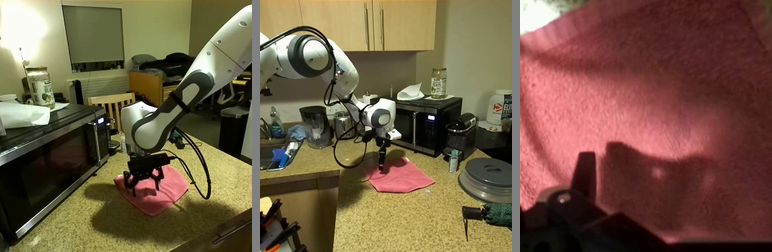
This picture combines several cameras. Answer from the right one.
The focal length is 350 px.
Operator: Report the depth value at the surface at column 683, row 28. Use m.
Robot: 0.168
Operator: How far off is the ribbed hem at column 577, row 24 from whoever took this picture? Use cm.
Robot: 16.7
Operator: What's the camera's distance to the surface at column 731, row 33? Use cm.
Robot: 16.8
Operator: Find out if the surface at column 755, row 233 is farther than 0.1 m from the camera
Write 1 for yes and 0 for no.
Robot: 1
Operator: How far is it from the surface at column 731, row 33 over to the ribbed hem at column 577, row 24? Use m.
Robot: 0.073
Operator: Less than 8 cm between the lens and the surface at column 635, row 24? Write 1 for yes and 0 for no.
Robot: 0
